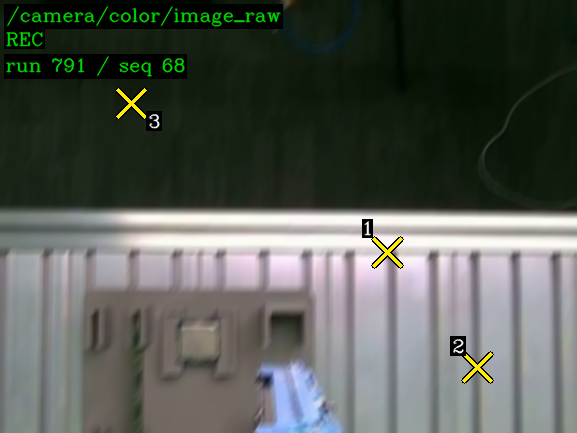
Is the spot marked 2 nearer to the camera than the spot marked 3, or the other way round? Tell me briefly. It's the spot marked 2.
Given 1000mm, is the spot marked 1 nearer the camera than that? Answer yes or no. Yes
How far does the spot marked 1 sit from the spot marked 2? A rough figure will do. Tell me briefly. ~138mm
